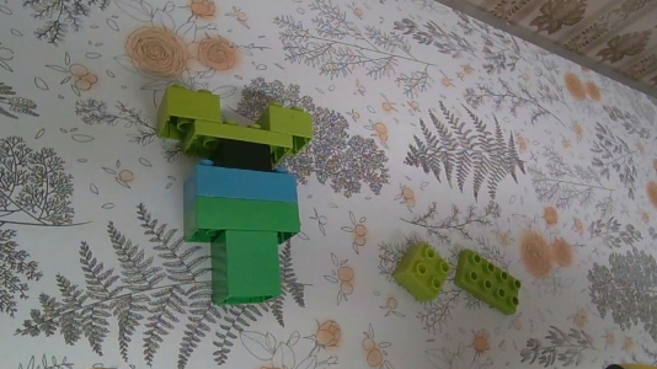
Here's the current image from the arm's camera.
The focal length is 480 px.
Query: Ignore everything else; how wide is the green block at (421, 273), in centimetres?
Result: 3.6 cm
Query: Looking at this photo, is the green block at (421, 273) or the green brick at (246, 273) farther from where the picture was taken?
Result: the green block
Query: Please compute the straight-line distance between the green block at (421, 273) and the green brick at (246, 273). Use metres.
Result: 0.139 m
